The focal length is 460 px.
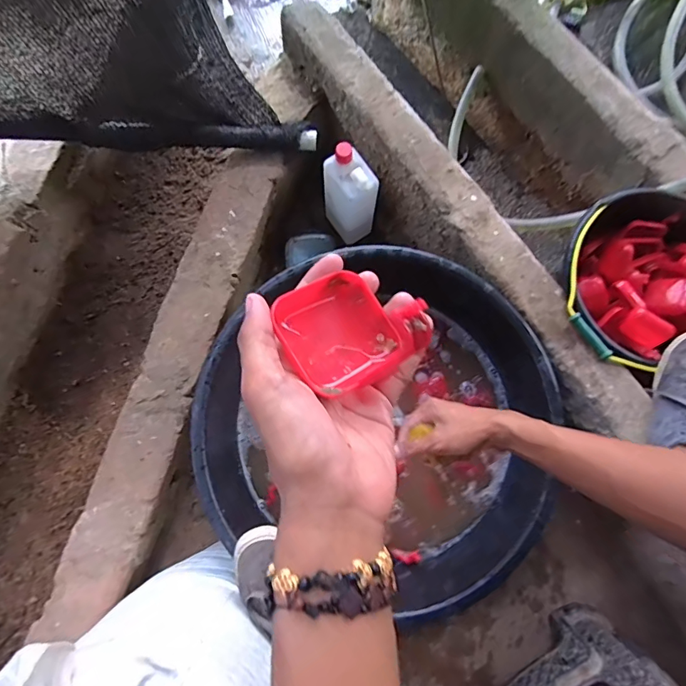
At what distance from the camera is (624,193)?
71.0 cm

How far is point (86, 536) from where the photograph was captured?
2.321ft

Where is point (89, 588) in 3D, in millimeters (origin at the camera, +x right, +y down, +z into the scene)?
(-375, 363, 689)

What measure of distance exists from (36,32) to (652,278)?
1015 millimetres

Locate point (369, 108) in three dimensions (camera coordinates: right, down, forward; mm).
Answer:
(45, -399, 791)

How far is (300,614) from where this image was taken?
0.198 meters

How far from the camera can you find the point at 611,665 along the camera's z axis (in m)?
0.678

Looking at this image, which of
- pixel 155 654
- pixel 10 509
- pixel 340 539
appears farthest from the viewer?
pixel 10 509

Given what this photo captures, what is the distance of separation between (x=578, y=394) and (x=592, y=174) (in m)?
0.455

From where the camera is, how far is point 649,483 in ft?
1.277

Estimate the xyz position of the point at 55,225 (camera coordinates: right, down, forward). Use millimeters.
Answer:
(-564, -230, 910)

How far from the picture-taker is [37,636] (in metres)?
0.678

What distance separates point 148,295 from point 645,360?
0.911 m

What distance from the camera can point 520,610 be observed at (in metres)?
0.825

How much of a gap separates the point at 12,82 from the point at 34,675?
82.1 cm

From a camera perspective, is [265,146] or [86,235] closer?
[265,146]

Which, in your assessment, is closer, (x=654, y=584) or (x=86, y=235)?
(x=654, y=584)

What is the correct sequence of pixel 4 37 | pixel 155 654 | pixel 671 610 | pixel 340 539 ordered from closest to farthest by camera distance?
pixel 340 539
pixel 155 654
pixel 4 37
pixel 671 610

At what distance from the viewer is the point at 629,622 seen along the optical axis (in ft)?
2.668

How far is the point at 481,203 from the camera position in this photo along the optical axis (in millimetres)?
745

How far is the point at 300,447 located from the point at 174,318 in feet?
2.092

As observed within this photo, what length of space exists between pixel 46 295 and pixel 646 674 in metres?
1.197

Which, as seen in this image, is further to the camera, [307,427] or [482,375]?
[482,375]
